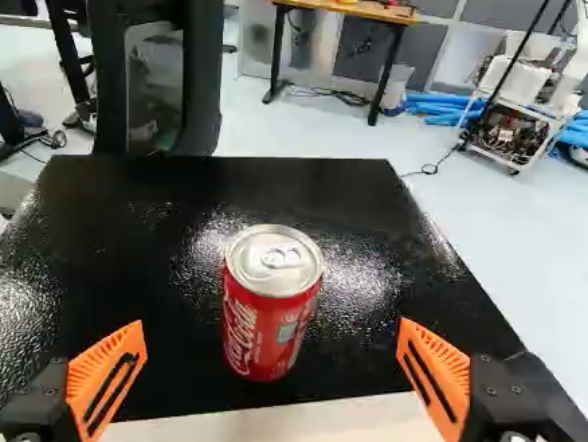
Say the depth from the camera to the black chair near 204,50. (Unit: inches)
22.4 inches

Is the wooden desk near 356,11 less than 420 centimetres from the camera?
yep

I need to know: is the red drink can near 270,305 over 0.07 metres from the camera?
yep

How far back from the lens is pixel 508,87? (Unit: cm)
228.5 centimetres

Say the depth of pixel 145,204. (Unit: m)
0.352 metres

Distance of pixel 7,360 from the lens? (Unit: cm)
20.1 centimetres

